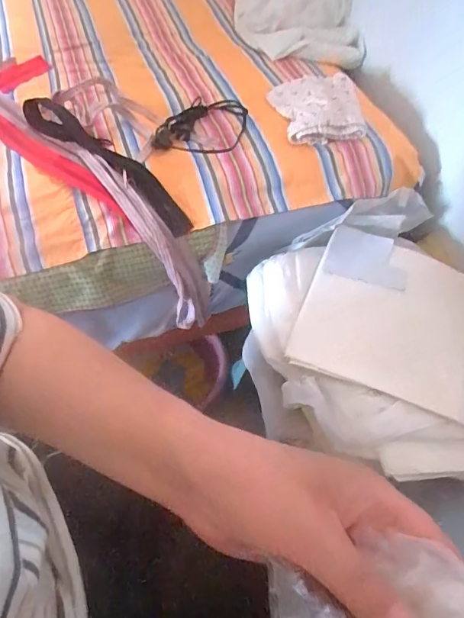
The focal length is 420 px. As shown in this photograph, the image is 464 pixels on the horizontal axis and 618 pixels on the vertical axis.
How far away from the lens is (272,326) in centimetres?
59.8

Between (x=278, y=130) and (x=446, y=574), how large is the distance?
60.5 centimetres

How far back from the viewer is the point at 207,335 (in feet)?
2.790

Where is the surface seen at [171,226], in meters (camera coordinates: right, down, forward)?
(-0.084, -0.114, 0.589)

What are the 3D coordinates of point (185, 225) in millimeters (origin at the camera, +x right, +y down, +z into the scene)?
(-64, -117, 590)

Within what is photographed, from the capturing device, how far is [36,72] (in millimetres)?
747

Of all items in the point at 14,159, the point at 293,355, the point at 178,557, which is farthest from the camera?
the point at 14,159

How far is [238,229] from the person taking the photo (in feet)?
1.985

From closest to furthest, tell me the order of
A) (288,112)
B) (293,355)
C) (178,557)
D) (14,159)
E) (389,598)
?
(389,598) < (178,557) < (293,355) < (14,159) < (288,112)

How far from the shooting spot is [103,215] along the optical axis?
0.575m

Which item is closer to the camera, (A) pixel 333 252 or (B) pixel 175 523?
(B) pixel 175 523

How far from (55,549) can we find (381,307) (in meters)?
0.478

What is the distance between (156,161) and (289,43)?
1.249ft

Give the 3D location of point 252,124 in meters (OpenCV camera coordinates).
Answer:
(0.032, -0.285, 0.653)

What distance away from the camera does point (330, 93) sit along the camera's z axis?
671mm

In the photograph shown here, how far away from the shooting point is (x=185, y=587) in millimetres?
408

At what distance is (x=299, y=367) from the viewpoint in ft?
1.796

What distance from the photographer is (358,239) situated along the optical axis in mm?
651

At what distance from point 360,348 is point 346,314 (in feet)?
0.167

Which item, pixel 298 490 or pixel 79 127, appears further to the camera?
pixel 79 127

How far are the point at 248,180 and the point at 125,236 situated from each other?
0.195m

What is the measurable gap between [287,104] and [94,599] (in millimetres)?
702

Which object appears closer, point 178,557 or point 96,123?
point 178,557
